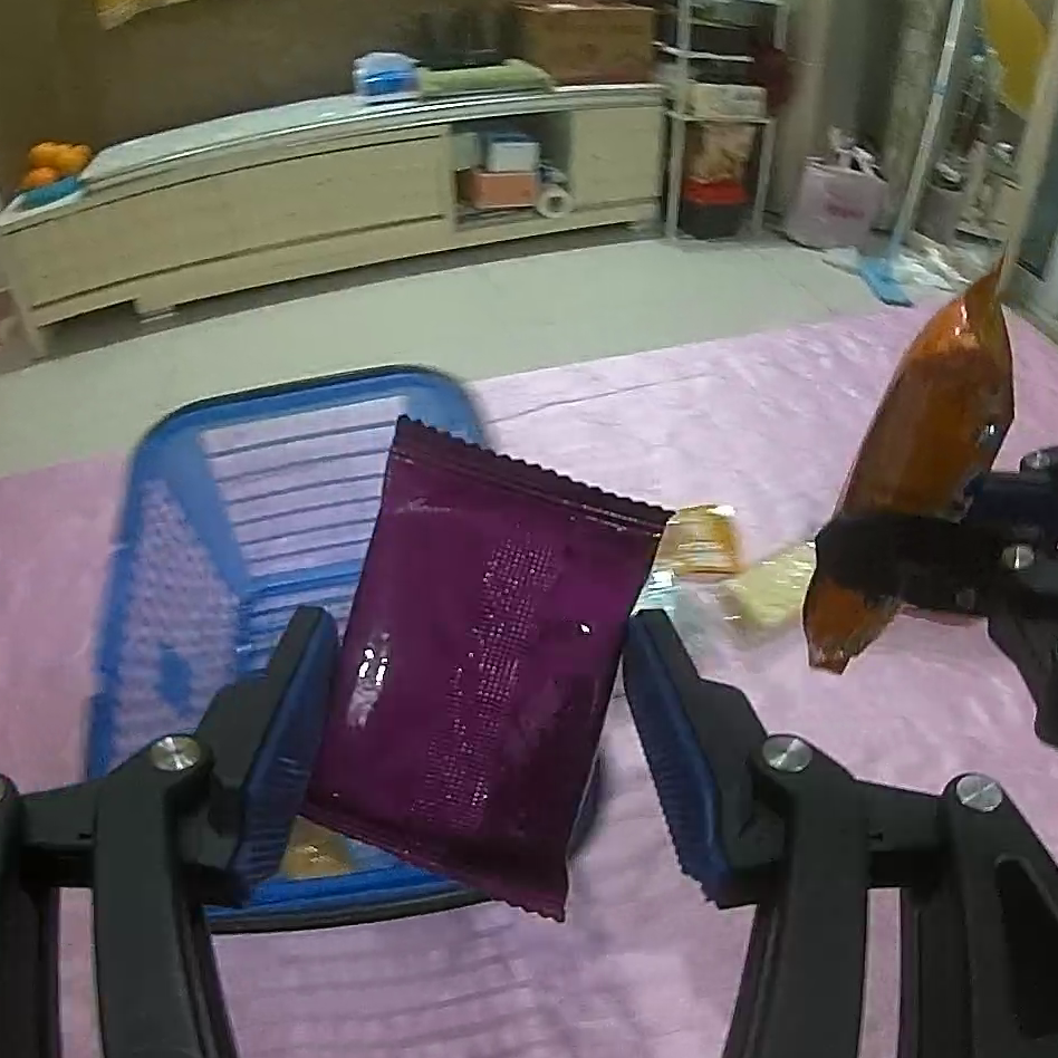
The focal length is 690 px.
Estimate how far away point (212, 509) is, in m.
0.375
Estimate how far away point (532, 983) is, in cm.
23.2
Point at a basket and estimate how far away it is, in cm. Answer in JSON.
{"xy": [164, 586], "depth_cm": 30.9}
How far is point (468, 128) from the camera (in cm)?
157.5
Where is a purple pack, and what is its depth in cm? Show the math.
Position in the image: (481, 675)
Edge pixels: (343, 633), (608, 702)
Span in pixels = √((608 − 343)² + (702 − 633)²) = 274 px
Real span ≈ 4.7 cm
Distance from the camera = focal length × real span ÷ span in pixels = 690 × 4.7 ÷ 274 = 11.8 cm
